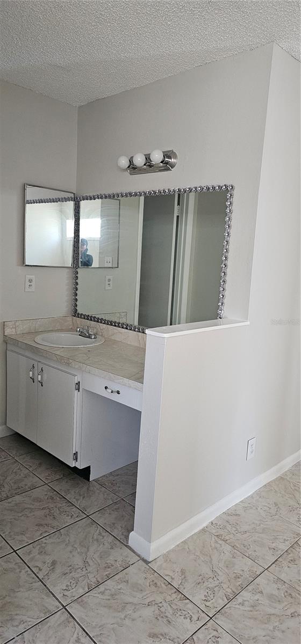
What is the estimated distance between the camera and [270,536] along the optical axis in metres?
2.08

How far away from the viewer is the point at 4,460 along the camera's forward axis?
104 inches

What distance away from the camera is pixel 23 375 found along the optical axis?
2.69 m

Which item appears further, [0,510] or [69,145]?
[69,145]

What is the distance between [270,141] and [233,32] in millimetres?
474

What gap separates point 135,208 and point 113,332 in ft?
2.54

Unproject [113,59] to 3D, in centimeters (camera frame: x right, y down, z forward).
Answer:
(-18, -131, 222)

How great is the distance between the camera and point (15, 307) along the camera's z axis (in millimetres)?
2834

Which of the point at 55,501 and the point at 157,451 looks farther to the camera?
the point at 55,501

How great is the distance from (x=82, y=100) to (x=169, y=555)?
104 inches

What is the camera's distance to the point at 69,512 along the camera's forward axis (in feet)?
7.11

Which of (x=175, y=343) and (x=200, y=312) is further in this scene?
(x=200, y=312)

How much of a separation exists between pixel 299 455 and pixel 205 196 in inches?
68.2

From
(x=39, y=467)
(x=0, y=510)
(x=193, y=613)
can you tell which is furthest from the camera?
(x=39, y=467)

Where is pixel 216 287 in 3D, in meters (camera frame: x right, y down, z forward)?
(0.34, -0.18, 2.26)

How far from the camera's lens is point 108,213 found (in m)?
2.81

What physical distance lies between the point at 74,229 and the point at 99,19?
1.37 metres

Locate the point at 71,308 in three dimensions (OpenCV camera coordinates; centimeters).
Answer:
(-56, -9, 316)

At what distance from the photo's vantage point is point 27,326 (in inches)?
115

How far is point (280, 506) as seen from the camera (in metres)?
2.33

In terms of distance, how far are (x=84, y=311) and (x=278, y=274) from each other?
1.36 meters

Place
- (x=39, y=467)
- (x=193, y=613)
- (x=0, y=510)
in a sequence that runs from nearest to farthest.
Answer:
(x=193, y=613) → (x=0, y=510) → (x=39, y=467)

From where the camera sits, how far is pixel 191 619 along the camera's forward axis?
1.60m
